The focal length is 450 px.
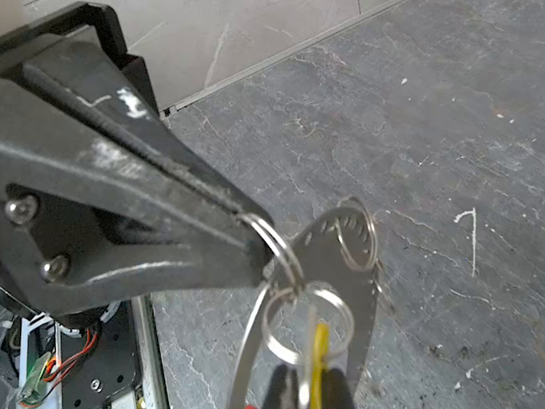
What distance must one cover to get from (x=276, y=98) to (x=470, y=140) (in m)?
0.265

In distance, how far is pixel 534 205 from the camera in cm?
42.5

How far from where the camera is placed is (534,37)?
1.786 feet

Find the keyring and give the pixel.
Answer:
(344, 346)

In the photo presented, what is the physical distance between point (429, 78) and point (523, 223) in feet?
0.734

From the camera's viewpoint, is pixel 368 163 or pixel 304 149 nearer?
pixel 368 163

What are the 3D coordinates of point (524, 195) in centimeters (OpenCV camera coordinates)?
(25.5, -0.9, 43.4)

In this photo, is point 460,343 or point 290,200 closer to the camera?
point 460,343

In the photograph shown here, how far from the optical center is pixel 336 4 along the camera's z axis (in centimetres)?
71.8

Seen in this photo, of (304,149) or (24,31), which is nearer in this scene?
(24,31)

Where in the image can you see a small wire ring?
[280,247]

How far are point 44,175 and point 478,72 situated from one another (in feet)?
1.826

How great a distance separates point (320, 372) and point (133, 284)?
0.209 feet

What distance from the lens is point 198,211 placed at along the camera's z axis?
10.9 centimetres

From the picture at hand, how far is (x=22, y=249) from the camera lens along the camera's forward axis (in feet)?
0.431

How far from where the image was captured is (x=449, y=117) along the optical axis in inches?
20.16

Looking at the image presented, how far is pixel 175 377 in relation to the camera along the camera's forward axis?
444 millimetres

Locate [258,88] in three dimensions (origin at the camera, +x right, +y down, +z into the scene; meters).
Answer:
(-0.020, -0.161, 0.639)

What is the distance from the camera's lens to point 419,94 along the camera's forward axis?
1.787ft
